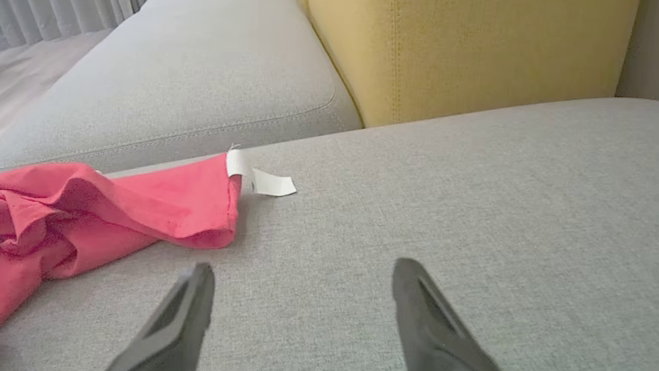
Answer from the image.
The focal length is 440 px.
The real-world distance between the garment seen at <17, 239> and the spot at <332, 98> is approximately 18.9 in.
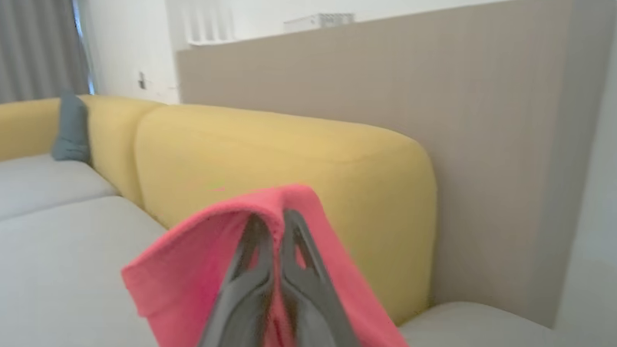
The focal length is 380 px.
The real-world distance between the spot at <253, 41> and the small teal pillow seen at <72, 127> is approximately 55.2 in.
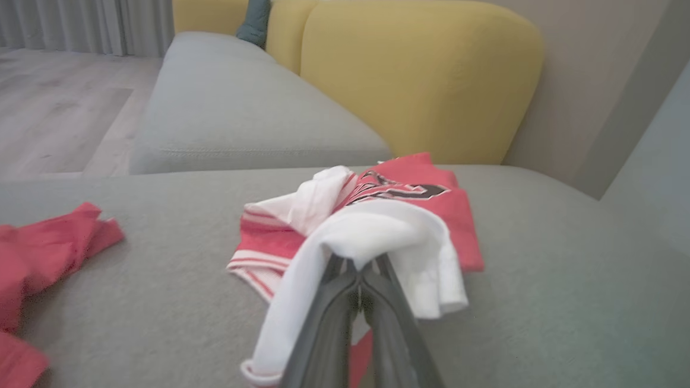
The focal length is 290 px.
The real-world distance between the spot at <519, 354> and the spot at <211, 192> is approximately 13.5 in.
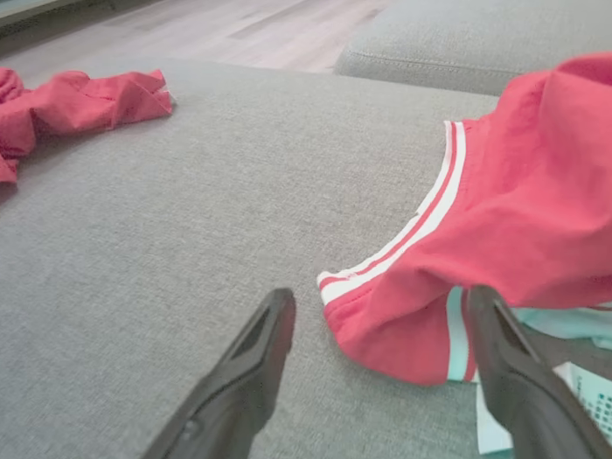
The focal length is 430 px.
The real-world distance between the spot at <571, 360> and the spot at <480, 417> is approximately 1.7 in.
